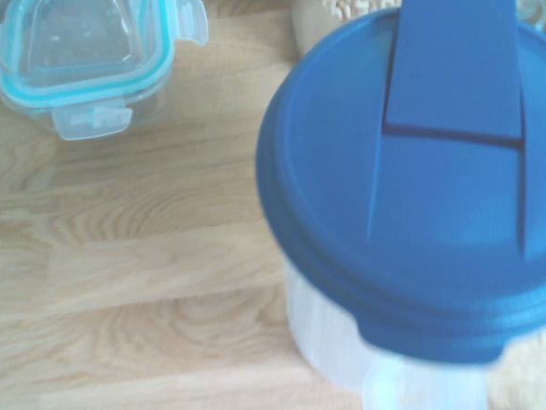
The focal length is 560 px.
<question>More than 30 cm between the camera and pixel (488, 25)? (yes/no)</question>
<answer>No.</answer>
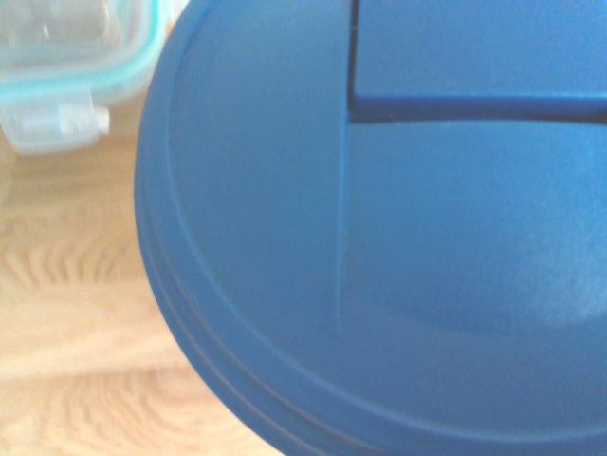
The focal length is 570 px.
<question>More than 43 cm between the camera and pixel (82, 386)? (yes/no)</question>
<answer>No.</answer>
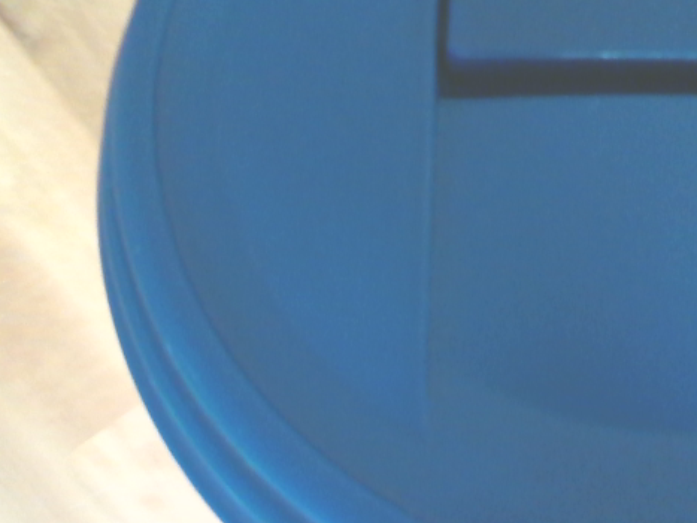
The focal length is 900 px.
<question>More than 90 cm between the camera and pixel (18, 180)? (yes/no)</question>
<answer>No.</answer>
